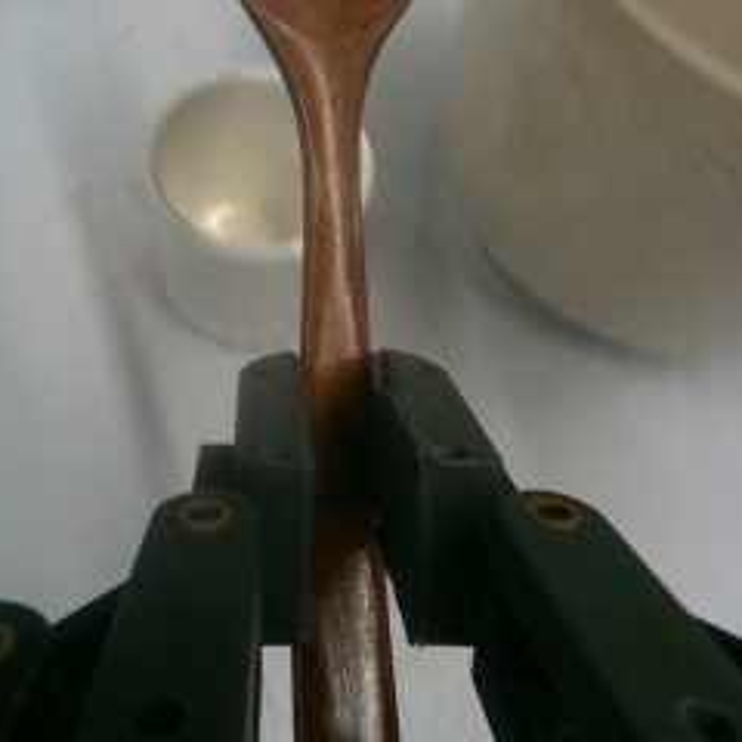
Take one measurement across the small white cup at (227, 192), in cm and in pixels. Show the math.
Real size ≈ 8.3 cm
Endpoints: (227, 72), (227, 341)
Size in the image = 341 - 72 = 269 px
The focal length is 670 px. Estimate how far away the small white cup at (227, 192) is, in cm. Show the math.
Distance = focal length · real size / size in the image = 670 · 8.3 / 269 = 20.7 cm
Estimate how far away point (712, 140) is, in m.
0.143
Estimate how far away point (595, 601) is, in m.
0.057
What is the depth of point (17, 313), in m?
0.238
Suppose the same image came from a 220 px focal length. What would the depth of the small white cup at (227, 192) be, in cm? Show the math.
Distance = focal length · real size / size in the image = 220 · 8.3 / 269 = 6.8 cm
